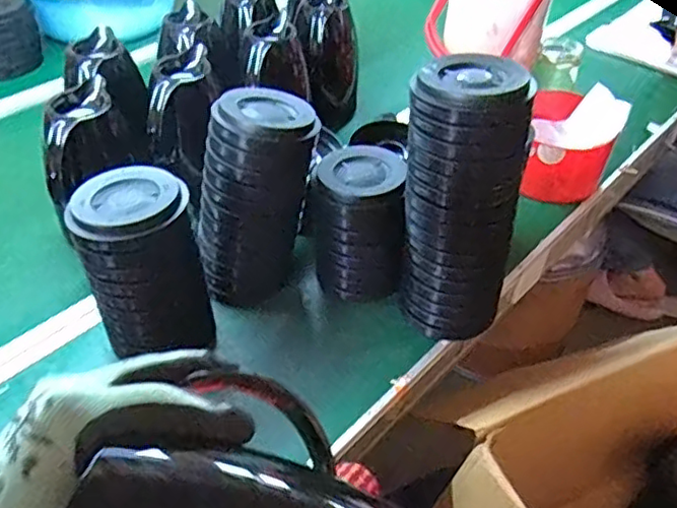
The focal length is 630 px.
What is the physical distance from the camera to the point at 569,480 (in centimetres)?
103.0

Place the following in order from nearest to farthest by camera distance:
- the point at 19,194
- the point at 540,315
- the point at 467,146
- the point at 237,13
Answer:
the point at 467,146 < the point at 19,194 < the point at 237,13 < the point at 540,315

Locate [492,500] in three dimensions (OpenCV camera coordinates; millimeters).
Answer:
(169, 270, 696)

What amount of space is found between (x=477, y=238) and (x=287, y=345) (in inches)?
10.36

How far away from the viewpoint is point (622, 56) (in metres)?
1.413

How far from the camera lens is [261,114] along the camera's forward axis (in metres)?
0.737

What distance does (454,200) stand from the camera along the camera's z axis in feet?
2.248

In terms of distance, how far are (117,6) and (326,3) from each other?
51.4cm

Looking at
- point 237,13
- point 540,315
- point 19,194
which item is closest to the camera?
point 19,194

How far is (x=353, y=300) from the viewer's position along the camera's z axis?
0.844m

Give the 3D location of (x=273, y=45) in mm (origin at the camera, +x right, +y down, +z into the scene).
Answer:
(-101, -324, 983)

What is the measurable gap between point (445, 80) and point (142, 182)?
336mm

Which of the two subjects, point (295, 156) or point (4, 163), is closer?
point (295, 156)

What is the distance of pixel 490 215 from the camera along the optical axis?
70.8 centimetres

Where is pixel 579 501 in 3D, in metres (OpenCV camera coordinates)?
(0.391, 0.401, 1.029)

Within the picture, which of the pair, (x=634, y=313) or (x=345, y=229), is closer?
(x=345, y=229)

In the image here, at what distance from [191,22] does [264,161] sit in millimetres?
411

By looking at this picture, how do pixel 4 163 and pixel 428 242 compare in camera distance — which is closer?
pixel 428 242

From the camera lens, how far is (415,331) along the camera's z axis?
809 millimetres

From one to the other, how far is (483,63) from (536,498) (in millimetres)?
727

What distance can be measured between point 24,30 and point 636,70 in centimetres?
126.7

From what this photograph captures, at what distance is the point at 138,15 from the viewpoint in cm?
135.8

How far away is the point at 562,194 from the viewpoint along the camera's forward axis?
1.016 meters
